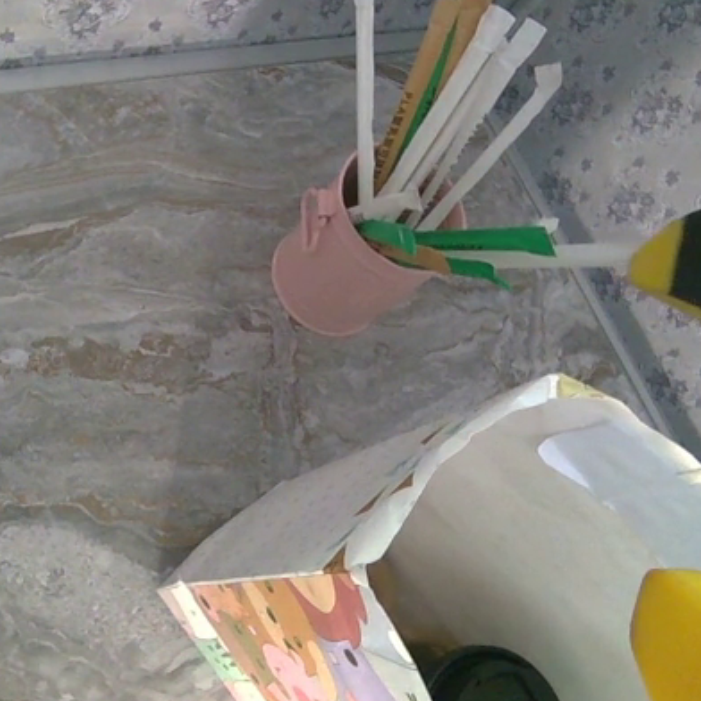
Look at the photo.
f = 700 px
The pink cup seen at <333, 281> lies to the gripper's right.
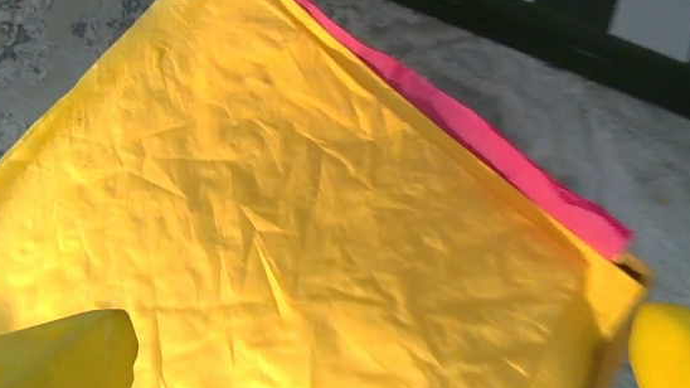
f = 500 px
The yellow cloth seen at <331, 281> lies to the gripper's left.
